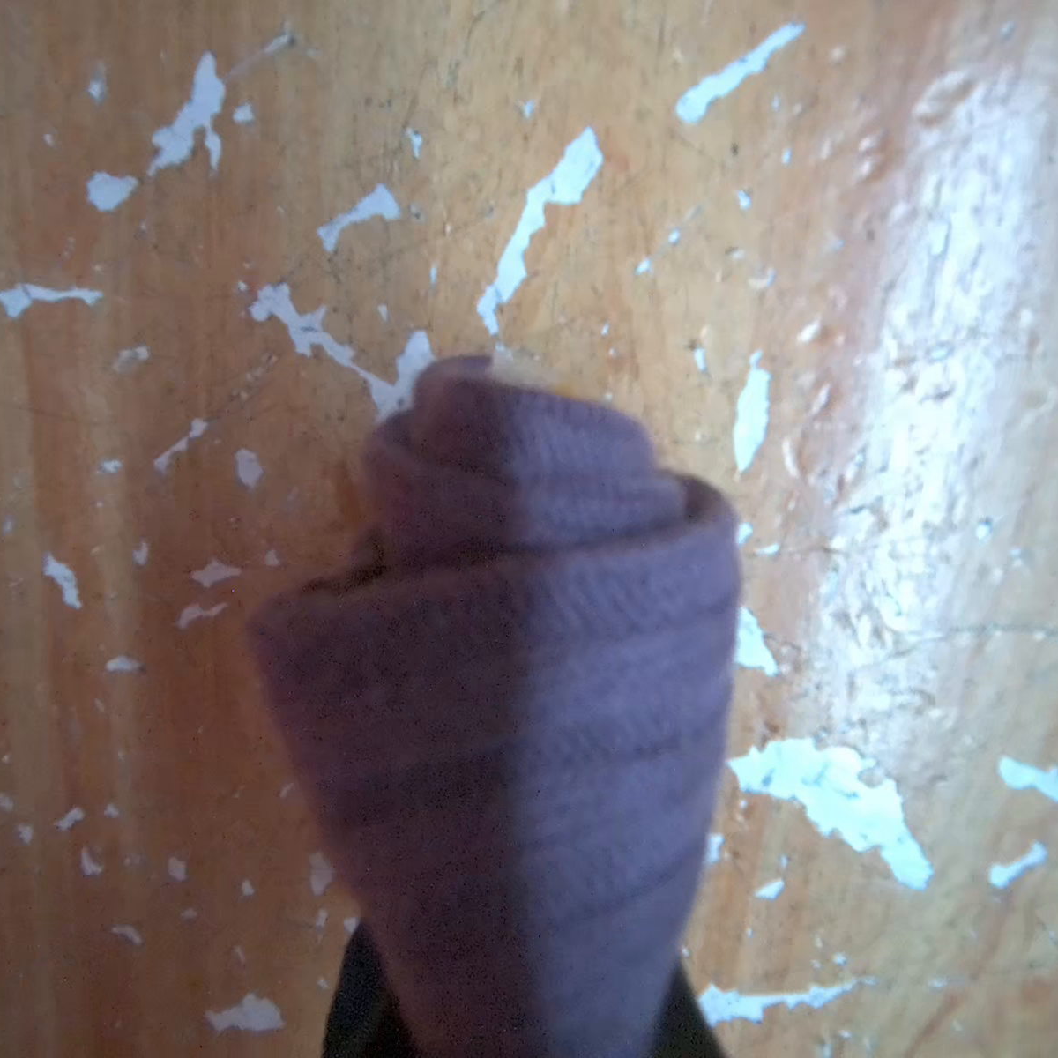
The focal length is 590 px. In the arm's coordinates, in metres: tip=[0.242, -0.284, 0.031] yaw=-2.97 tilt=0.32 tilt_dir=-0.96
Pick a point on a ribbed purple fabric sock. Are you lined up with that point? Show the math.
Ribbed purple fabric sock: pixel (510, 831)
Going straight down, the gripper lands at: (536, 774)
Error right in the image ≈ 0.003 m
Error up in the image ≈ 0.026 m (measured in the arm's xy plane; from this camera angle, the point appears below the landing spot)
Image right, in the arm's axes = (cos(yaw), sin(yaw)) = (cos(-2.97), sin(-2.97)) = (-0.985, -0.171)
Image up, in the arm's axes = (-sin(yaw), cos(yaw)) = (0.171, -0.985)
Move = error right · image right + error up · image up = 0.003 · (-0.985, -0.171) + 0.026 · (0.171, -0.985) = (0.001, -0.026) m
Goal = tip + move = (0.242, -0.284) + (0.001, -0.026) = (0.243, -0.310) m
Length of the move = √(0.001² + (-0.026)²) = 0.026 m
Lined up (within 0.02 m)? 0.026 ≥ 0.02, so no
